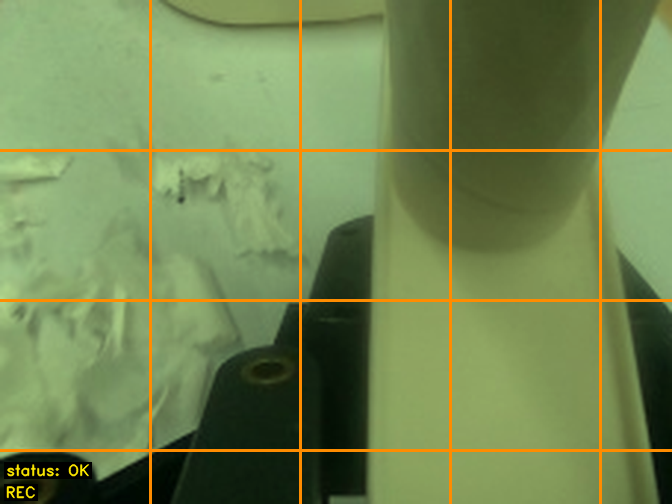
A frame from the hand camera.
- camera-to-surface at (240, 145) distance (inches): 8.5
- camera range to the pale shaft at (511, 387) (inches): 2.9
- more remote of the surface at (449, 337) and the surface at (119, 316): surface at (119, 316)
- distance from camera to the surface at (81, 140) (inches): 8.1
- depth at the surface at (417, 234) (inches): 3.4
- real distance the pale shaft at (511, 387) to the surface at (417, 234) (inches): 1.0
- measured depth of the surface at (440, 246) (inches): 3.3
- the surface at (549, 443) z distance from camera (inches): 2.7
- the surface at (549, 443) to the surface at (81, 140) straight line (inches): 7.0
